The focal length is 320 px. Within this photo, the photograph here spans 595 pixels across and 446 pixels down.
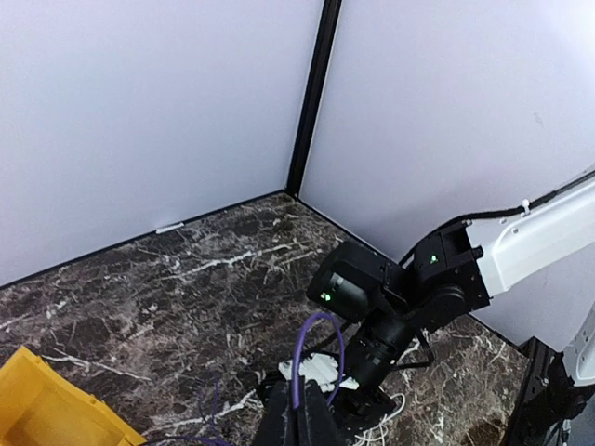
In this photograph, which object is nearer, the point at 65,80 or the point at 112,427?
the point at 112,427

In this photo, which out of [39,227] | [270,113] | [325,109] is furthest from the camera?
[325,109]

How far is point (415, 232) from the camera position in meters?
0.68

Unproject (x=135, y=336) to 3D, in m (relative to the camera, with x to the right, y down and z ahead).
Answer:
(-0.222, 0.162, 0.403)

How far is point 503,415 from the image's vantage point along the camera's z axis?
366 mm

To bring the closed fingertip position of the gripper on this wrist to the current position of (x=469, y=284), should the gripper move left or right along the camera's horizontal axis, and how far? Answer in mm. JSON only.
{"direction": "right", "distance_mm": 151}

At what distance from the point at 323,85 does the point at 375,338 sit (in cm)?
64.4

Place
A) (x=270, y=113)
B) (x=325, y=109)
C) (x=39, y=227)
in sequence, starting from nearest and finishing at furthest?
(x=39, y=227), (x=270, y=113), (x=325, y=109)

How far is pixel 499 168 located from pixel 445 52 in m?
0.25

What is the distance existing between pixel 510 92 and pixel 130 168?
0.71 meters

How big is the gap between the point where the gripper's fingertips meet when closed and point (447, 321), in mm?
211

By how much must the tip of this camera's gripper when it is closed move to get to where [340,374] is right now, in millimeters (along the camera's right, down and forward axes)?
(37, 63, 135)

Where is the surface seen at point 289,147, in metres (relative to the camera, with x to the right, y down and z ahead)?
(-0.001, -0.202, 0.822)

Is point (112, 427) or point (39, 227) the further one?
point (39, 227)

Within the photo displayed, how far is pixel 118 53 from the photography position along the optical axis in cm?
40.1

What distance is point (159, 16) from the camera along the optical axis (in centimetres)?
41.1

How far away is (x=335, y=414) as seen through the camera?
0.28 m

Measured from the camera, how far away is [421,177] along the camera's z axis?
63.5 centimetres

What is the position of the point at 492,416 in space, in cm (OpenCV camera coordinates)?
(31.6, 30.1, 36.5)

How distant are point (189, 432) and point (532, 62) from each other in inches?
30.15

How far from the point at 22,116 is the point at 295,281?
0.53 metres

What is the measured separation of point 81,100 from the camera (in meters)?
0.40

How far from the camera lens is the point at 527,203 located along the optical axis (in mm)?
233

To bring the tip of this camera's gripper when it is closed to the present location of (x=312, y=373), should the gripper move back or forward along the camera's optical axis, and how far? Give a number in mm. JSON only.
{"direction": "forward", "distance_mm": 198}

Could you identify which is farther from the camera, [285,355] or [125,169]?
[125,169]

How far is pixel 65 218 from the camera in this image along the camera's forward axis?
0.47m

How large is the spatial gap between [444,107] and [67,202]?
72.4 centimetres
